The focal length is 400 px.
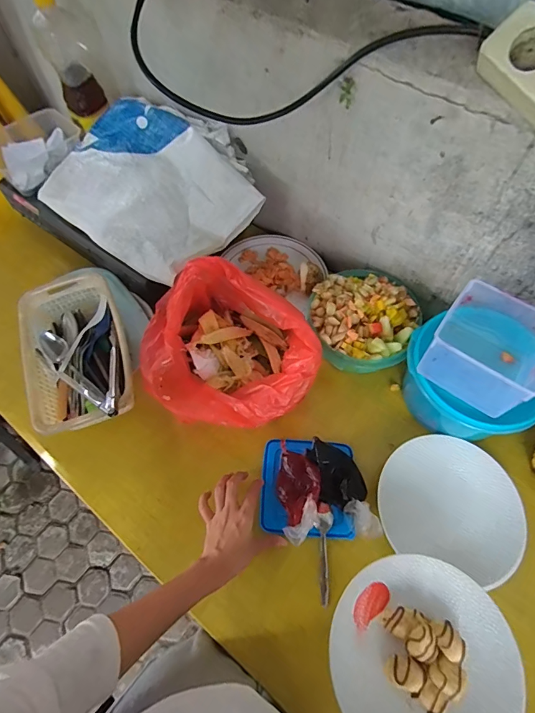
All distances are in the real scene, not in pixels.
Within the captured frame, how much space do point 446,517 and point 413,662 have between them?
0.208 m

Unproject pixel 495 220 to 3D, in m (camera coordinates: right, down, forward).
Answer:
(0.302, -0.180, 0.529)

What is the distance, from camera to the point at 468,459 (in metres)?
0.604

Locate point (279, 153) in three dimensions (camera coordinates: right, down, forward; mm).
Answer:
(20, -344, 680)

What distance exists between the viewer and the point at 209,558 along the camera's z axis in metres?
0.507

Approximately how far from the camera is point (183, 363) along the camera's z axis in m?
0.630

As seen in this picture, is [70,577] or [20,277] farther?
[70,577]

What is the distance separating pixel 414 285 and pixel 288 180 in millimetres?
295

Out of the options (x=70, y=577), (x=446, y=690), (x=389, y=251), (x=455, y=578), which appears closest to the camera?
(x=446, y=690)

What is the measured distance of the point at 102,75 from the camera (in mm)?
818

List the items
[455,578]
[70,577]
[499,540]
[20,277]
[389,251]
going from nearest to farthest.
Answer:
[455,578], [499,540], [389,251], [20,277], [70,577]

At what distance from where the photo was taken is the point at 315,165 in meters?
0.657

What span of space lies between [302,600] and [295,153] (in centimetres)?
67.8

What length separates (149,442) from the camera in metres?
0.650

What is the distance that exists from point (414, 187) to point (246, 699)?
63.2cm

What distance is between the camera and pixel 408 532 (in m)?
0.583

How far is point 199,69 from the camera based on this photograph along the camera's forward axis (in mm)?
656

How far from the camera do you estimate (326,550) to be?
0.568 m

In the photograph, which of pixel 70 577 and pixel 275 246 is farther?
pixel 70 577

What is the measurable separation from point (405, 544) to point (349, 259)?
19.67 inches

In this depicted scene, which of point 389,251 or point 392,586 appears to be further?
point 389,251

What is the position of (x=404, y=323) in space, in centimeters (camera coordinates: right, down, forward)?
(23.0, -5.5, 67.0)

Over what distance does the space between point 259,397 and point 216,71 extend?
521 mm
